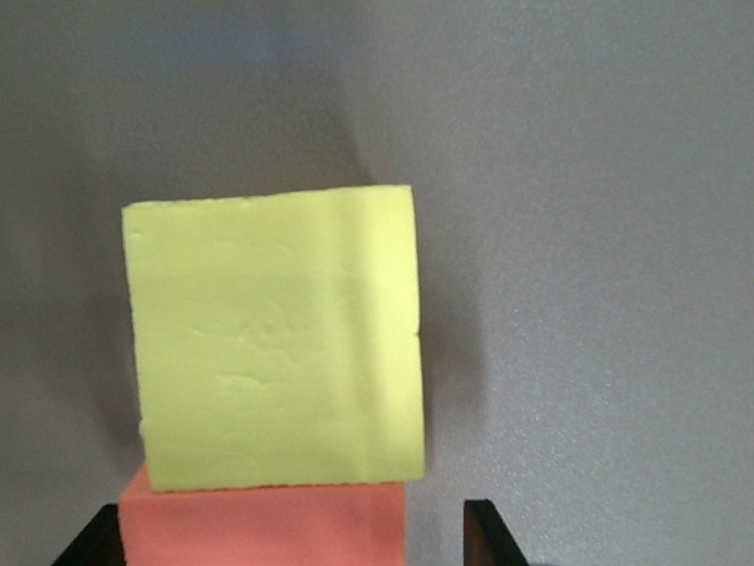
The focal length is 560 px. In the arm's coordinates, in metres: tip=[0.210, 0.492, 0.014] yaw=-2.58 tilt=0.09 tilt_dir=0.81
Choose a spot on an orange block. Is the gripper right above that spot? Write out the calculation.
Orange block: pixel (265, 565)
Spot straight below the gripper: (300, 508)
Offset right in the picture ≈ -0.002 m
Offset up in the picture ≈ 0.006 m, after correcting for the viewing angle (in raw pixels, the point is below the landing spot)
Picture right, in the arm's axes = (cos(yaw), sin(yaw)) = (cos(-2.58), sin(-2.58)) = (-0.846, -0.533)
Picture up, in the arm's axes = (-sin(yaw), cos(yaw)) = (0.533, -0.846)
Move = offset right × picture right + offset up × picture up = -0.002 × (-0.846, -0.533) + 0.006 × (0.533, -0.846) = (0.005, -0.004) m
New position = tip + move = (0.210, 0.492) + (0.005, -0.004) = (0.215, 0.488) m
Length of the move = √(0.005² + (-0.004)²) = 0.006 m
Lined up (within 0.02 m)? 0.006 < 0.02, so yes
